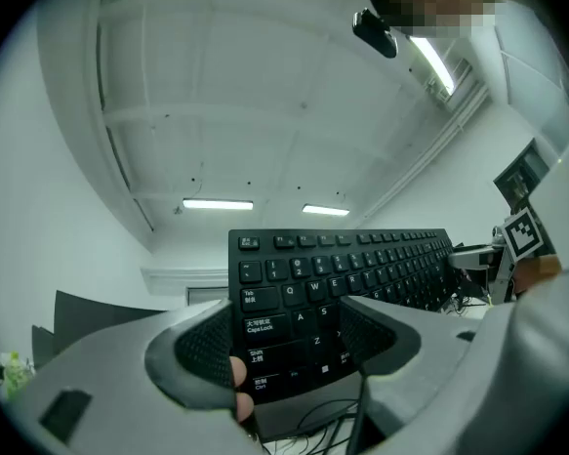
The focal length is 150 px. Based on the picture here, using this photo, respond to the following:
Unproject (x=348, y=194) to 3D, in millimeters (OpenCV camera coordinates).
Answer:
(1708, -872, 3681)

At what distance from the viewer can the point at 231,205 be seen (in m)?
2.422

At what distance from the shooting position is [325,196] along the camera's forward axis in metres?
3.627

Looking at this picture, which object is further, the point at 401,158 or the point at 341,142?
the point at 401,158

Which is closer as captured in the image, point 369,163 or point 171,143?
point 171,143

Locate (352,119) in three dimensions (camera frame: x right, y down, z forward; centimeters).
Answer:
(114.8, -182.5, 202.8)

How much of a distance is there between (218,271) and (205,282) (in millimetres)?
453

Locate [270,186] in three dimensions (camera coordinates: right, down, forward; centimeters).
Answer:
(-28.9, -88.0, 304.4)

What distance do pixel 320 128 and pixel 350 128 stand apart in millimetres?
580

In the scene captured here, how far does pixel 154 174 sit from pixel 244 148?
1.773m

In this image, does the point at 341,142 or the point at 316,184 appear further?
the point at 316,184

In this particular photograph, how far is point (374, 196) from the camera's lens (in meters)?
3.678

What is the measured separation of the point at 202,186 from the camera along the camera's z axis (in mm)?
2652

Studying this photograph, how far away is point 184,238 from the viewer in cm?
323.7

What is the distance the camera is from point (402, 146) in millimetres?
2500

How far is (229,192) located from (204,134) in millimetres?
1259

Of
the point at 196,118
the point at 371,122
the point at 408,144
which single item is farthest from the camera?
the point at 408,144

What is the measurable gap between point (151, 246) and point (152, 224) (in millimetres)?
579

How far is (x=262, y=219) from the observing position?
372.7 cm

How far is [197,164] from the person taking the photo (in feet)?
7.415

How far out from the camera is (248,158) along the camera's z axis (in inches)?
95.60

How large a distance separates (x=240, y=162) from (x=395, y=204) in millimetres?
3565

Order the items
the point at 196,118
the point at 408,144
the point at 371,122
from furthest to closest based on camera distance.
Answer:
the point at 408,144 → the point at 371,122 → the point at 196,118
